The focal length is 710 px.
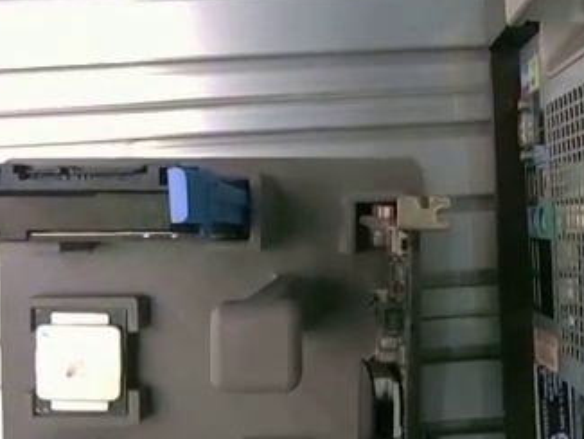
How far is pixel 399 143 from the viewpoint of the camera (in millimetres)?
373

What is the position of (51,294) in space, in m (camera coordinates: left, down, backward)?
(0.124, 0.039, -0.380)

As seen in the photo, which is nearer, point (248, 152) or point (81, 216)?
point (81, 216)

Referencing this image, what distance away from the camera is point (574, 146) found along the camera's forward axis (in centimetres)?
27.7

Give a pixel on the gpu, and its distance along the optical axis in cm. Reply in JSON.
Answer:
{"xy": [389, 328], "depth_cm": 29.8}

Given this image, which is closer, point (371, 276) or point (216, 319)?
point (216, 319)

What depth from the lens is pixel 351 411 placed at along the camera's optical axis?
36.9 cm

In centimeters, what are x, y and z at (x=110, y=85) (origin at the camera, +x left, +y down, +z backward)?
(9.4, -7.0, -38.7)

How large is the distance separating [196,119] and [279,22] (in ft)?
0.220

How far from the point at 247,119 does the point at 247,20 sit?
52 millimetres

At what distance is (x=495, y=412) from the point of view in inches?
14.42

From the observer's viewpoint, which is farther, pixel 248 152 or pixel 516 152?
pixel 248 152

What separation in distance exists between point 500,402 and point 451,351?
3.8 centimetres

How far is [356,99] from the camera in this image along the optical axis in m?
0.375

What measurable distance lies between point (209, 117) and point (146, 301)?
0.101 metres

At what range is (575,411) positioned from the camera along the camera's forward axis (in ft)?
1.127

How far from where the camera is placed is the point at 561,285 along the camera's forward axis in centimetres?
30.0

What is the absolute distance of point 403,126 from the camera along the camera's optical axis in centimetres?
37.2
